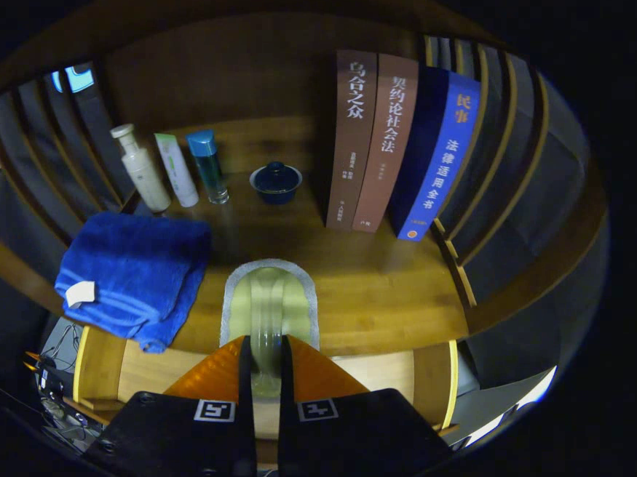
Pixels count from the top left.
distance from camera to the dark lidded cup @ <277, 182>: 320 millimetres
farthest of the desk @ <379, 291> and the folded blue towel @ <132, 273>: The desk
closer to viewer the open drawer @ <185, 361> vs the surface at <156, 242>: The surface at <156, 242>
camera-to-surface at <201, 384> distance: 69 millimetres
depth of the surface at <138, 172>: 261 millimetres
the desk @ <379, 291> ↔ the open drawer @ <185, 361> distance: 305 millimetres
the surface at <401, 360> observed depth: 313 millimetres
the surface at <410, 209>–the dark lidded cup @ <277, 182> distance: 183 millimetres
